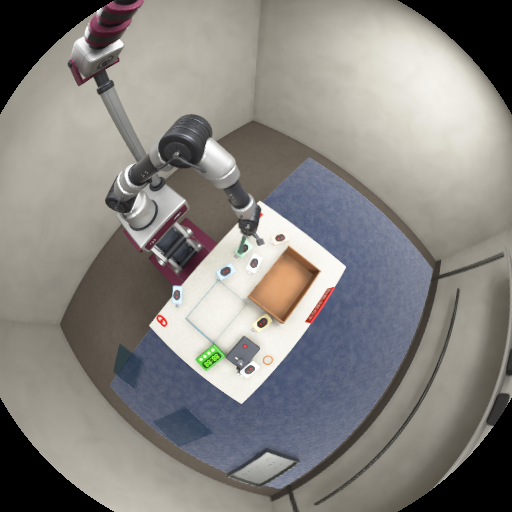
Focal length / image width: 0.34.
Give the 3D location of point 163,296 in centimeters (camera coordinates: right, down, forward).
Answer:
(-88.7, 38.8, 150.2)

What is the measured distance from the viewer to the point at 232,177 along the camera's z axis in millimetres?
400

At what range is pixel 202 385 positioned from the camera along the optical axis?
2.250 feet

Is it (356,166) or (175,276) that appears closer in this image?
(175,276)

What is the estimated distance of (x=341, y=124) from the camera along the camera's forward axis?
1.557 meters

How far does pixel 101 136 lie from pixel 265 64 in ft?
6.905

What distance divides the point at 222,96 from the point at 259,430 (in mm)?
3096

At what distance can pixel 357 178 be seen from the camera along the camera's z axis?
6.736 ft

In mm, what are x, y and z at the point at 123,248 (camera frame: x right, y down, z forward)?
(-1505, -85, 1610)

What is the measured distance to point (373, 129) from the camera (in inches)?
52.06

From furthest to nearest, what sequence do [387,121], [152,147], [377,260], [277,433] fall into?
[387,121] > [377,260] > [277,433] > [152,147]

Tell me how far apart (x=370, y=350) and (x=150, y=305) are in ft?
6.015

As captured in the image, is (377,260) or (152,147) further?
(377,260)

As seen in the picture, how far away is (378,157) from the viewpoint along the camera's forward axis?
1.565 metres

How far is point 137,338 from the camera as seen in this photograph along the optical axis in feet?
4.445

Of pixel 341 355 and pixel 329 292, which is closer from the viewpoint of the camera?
pixel 329 292

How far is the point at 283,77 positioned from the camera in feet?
4.562

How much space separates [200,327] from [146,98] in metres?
1.901

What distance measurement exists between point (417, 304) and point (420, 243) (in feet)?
5.823

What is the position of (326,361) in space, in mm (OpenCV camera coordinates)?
(365, 546, 750)

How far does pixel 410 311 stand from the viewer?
0.837 meters

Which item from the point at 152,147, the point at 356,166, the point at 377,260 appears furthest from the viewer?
the point at 356,166

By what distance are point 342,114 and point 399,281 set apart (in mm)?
1920
